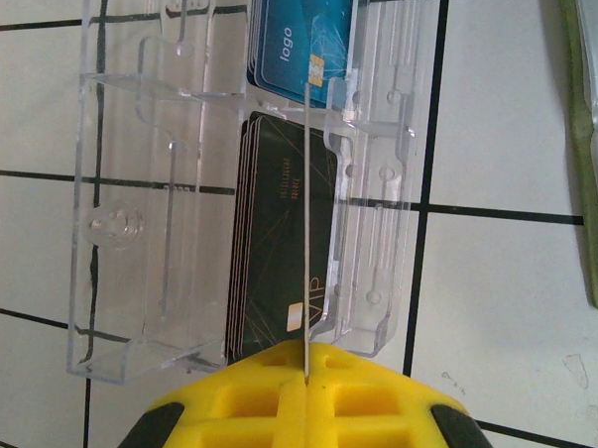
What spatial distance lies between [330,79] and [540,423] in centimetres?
17.7

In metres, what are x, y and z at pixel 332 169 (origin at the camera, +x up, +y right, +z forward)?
(0.022, 0.014, 0.162)

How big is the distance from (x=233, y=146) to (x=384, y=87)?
0.280 ft

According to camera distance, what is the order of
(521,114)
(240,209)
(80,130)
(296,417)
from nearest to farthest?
1. (296,417)
2. (240,209)
3. (521,114)
4. (80,130)

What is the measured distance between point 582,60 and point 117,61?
0.24m

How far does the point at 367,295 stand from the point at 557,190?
97 millimetres

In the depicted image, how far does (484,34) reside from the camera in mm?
175

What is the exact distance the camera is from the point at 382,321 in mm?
196

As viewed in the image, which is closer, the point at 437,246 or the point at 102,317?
the point at 437,246

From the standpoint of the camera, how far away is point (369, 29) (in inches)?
7.47

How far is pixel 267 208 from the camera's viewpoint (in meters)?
0.14

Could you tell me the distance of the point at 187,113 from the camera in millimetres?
225

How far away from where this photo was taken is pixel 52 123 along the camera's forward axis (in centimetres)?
25.7

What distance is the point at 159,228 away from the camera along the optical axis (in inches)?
9.24

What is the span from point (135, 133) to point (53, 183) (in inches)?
2.95

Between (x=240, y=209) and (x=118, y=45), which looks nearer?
(x=240, y=209)

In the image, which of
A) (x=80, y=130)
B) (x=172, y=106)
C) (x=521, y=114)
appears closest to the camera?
(x=521, y=114)

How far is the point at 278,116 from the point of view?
143mm

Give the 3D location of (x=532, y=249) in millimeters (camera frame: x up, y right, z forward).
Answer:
(-11, 104, 174)

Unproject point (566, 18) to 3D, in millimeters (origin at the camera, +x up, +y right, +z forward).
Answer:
(87, 113, 164)

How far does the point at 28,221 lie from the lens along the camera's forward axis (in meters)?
0.27

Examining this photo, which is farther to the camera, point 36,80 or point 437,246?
point 36,80

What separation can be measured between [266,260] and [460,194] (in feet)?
0.33
